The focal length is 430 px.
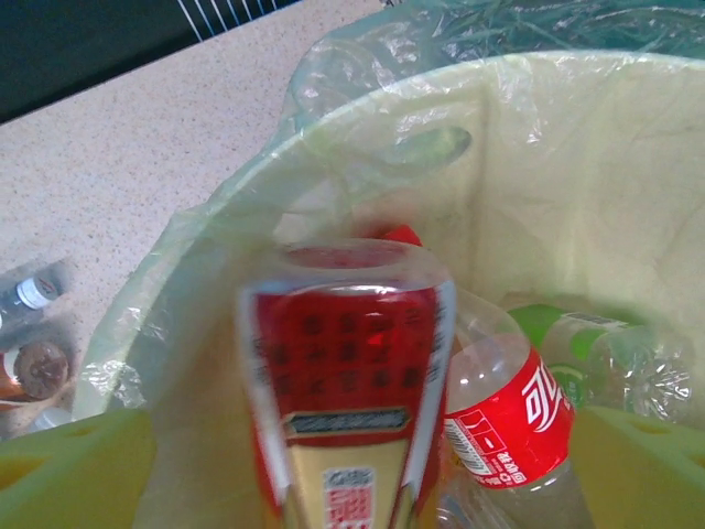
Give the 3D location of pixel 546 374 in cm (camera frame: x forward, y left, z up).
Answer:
(19.5, -8.8, -4.8)

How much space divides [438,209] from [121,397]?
0.153 metres

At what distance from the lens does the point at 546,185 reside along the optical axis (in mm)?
189

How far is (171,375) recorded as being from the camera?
0.423ft

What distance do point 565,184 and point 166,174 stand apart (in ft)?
1.475

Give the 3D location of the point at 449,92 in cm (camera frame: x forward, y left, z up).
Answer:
(14.2, -3.2, 5.8)

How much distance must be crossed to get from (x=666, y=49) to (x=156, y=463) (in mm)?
194

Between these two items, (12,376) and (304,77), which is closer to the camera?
(304,77)

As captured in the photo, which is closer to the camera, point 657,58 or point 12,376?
point 657,58

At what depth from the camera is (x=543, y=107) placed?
0.150 metres

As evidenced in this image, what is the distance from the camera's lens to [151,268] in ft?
0.414

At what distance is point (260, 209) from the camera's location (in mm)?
142

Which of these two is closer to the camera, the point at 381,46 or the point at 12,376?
the point at 381,46

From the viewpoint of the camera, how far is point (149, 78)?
55.5 cm

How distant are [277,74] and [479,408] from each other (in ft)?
1.587

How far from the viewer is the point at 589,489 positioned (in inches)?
3.44

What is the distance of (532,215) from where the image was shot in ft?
0.679

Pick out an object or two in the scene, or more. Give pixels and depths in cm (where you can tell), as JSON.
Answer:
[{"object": "liner", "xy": [364, 65], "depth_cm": 13.3}, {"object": "loose red-labelled clear plastic bottle", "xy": [347, 375]}, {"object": "round pale yellow-green bag-lined bin", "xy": [572, 165], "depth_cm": 17.5}]
